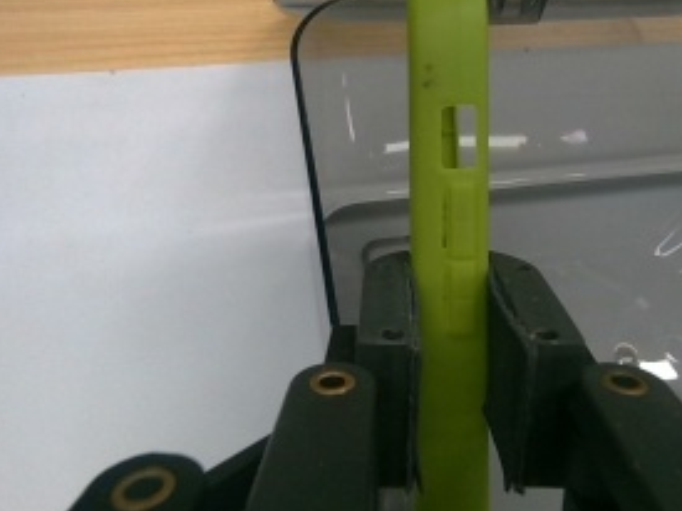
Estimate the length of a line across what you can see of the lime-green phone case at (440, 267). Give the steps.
True size: about 1.3 cm
Opposite edges: (412, 268), (487, 267)
Size in pixels = sqrt((487 - 412)^2 + (268 - 267)^2) = 75 px
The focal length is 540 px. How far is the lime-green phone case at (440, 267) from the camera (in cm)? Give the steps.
Depth = focal length * true size / size in pixels = 540 * 1.3 / 75 = 9.4 cm
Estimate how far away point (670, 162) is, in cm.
25.5
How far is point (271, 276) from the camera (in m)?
0.21
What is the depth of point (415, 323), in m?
0.09
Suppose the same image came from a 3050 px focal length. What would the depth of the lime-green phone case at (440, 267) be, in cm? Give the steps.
Depth = focal length * true size / size in pixels = 3050 * 1.3 / 75 = 52.9 cm
